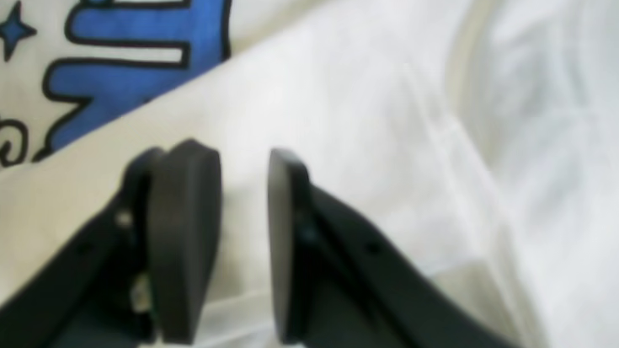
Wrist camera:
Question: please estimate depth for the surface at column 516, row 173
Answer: about 147 millimeters

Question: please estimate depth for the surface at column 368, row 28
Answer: about 161 millimeters

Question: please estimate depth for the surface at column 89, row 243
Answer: about 78 millimeters

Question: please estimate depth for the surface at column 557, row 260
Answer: about 142 millimeters

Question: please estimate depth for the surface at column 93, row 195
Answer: about 156 millimeters

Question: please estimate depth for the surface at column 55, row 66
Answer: about 179 millimeters

